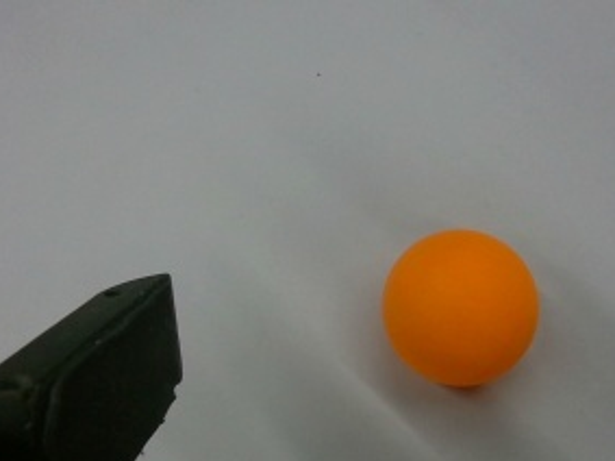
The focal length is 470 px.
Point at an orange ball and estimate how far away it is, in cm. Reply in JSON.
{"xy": [461, 305], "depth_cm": 10.7}
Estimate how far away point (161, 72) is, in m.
0.182
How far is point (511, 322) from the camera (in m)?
0.108
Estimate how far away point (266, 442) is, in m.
0.126
